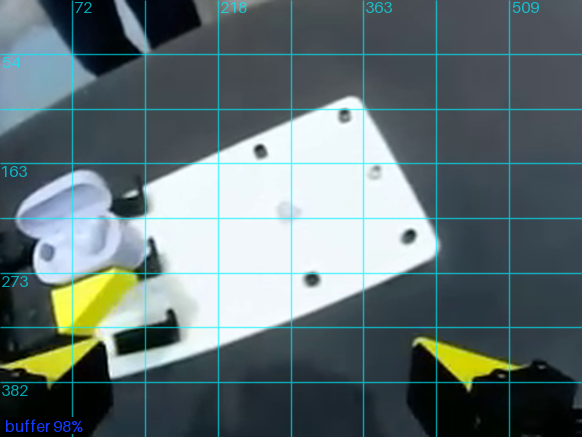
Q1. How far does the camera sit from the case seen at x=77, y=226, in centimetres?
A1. about 16.7 centimetres

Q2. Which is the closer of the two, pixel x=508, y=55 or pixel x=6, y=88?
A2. pixel x=508, y=55

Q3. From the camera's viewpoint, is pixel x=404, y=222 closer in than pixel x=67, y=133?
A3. yes

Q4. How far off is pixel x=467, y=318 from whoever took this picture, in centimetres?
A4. about 28.6 centimetres

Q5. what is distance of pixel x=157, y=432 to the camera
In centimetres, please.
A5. about 29.2 centimetres

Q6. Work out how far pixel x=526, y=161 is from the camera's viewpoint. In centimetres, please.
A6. about 31.7 centimetres

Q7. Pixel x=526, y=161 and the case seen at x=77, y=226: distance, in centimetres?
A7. about 33.8 centimetres

